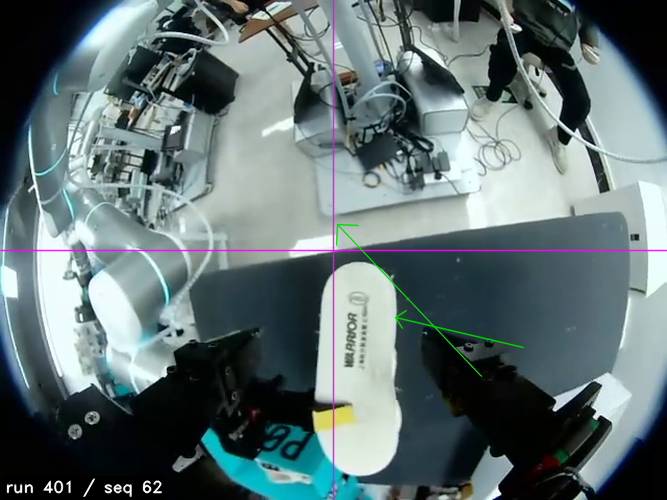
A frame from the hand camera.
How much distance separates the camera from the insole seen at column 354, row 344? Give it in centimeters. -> approximately 18.2 cm
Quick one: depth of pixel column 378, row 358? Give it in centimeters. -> approximately 17.6 cm
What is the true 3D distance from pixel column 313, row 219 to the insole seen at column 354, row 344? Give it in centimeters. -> approximately 108.3 cm
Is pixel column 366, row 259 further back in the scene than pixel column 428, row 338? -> yes
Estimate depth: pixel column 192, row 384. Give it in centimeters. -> approximately 4.9 cm
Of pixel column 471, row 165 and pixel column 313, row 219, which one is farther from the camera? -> pixel column 313, row 219
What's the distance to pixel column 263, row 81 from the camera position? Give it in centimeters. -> approximately 135.0 cm
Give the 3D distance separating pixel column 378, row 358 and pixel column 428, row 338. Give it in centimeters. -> approximately 9.4 cm
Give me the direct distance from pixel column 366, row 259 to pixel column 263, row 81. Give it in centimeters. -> approximately 192.0 cm
